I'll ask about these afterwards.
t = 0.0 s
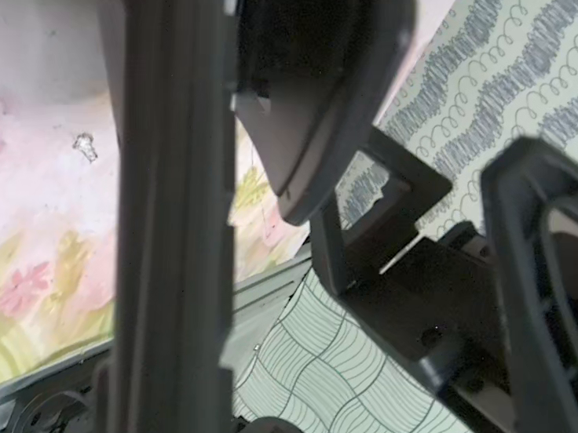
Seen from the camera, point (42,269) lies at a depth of 22.0 centimetres.
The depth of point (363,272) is 24.4 centimetres.
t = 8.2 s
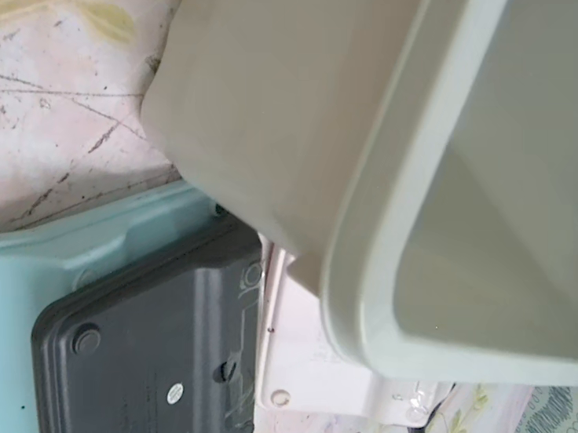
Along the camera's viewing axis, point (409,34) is 11.2 centimetres out.
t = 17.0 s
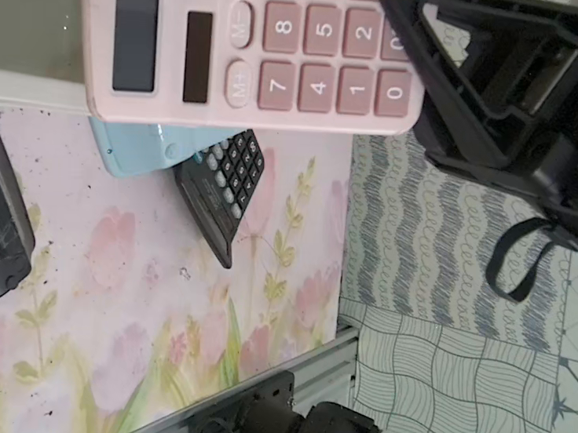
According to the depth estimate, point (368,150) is 89.3 centimetres from the camera.
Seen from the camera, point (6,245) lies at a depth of 29.6 centimetres.
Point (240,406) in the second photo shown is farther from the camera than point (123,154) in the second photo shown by 3.6 centimetres.
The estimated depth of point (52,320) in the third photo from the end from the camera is 25.2 centimetres.
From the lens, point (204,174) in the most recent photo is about 48.7 centimetres away.
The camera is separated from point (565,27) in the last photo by 23.6 centimetres.
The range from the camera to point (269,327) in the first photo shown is 65.1 centimetres.
